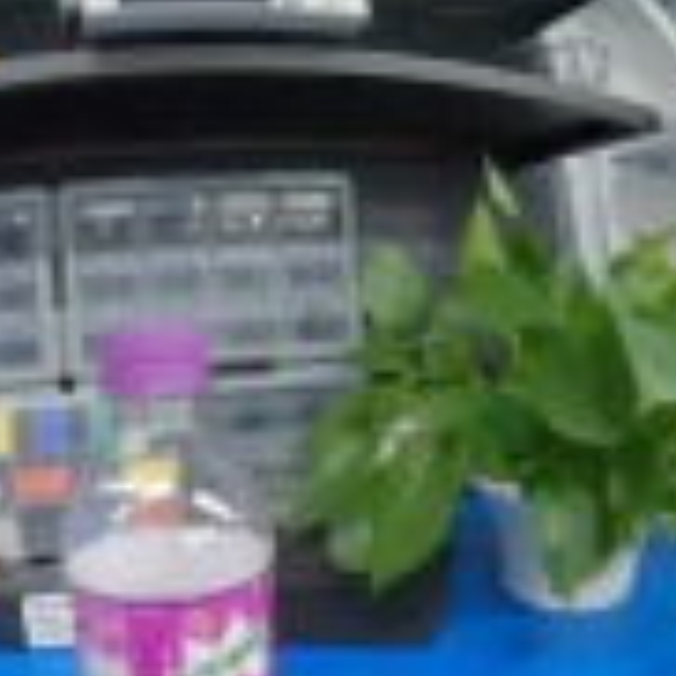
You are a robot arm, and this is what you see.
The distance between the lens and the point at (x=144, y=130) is 631 mm.
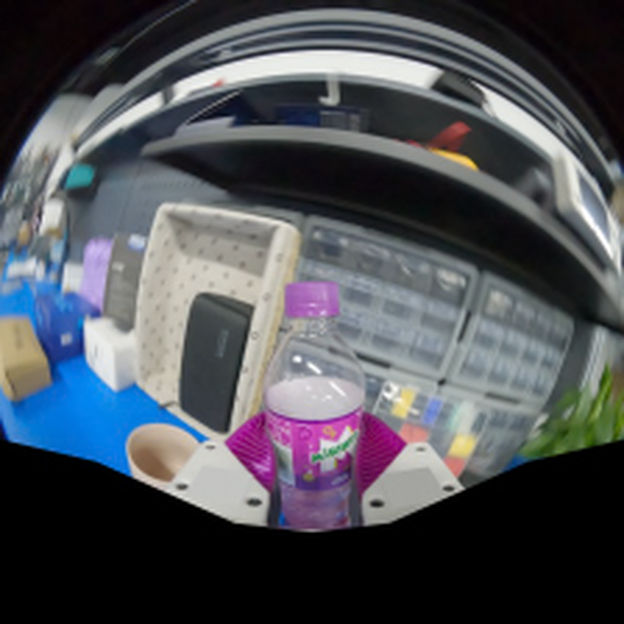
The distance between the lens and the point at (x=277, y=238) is 281 mm.
